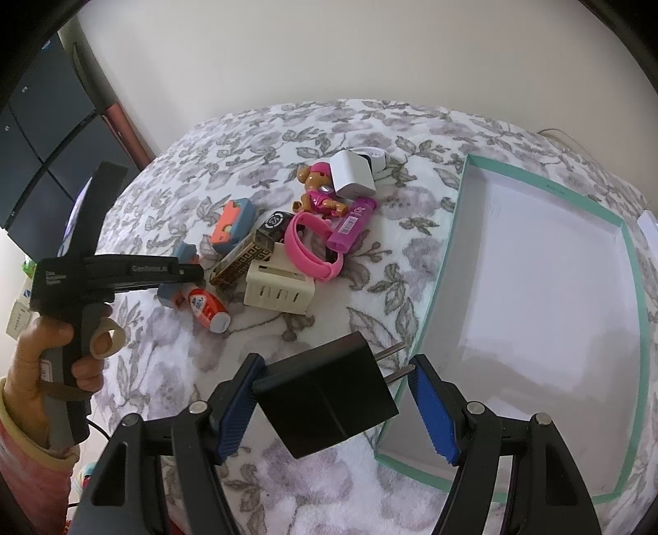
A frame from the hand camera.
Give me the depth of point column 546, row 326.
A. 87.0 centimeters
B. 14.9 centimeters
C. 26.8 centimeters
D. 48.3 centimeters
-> B
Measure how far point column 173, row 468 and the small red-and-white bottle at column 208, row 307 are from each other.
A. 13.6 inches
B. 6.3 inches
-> B
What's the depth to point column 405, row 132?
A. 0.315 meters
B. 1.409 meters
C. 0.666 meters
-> A
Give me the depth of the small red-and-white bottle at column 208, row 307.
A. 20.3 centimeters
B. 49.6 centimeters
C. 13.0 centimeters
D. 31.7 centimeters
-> A
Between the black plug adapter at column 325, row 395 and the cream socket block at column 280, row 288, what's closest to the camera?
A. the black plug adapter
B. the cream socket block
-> A
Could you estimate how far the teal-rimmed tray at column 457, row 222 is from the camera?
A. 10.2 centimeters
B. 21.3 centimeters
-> B
